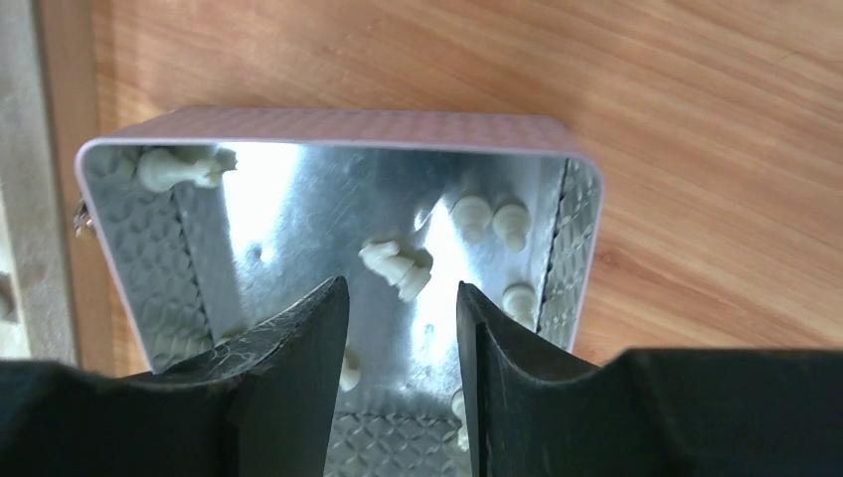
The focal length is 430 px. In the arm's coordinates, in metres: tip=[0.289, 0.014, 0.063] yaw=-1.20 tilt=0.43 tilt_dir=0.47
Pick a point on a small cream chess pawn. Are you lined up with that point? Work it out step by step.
Small cream chess pawn: pixel (510, 221)
Where the gripper would land: (410, 230)
Error right in the picture: about 0.042 m
Error up in the picture: about 0.009 m
Picture right, in the arm's axes = (cos(yaw), sin(yaw)) = (cos(-1.20), sin(-1.20)) = (0.362, -0.932)
Picture up, in the arm's axes = (-sin(yaw), cos(yaw)) = (0.932, 0.362)
Move = error right * picture right + error up * picture up = 0.042 * (0.362, -0.932) + 0.009 * (0.932, 0.362) = (0.024, -0.036) m
Target = tip + move = (0.289, 0.014) + (0.024, -0.036) = (0.313, -0.022) m
Length of the move = sqrt(0.024^2 + (-0.036)^2) = 0.043 m
Lined up (within 0.02 m)? 0.043 >= 0.02, so no
